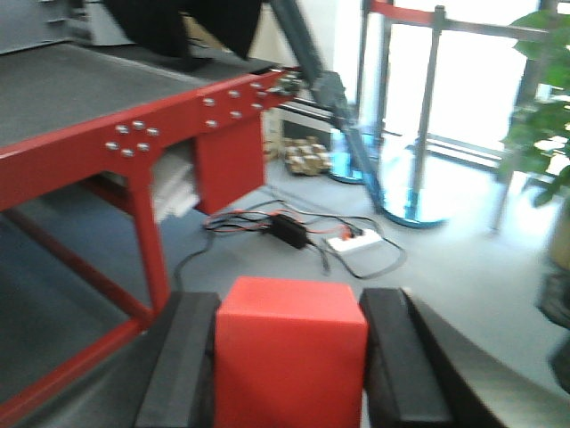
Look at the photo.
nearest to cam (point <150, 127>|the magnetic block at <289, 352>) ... magnetic block at <289, 352>
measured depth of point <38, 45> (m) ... 1.4
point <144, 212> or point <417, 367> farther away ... point <144, 212>
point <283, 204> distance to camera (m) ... 2.0
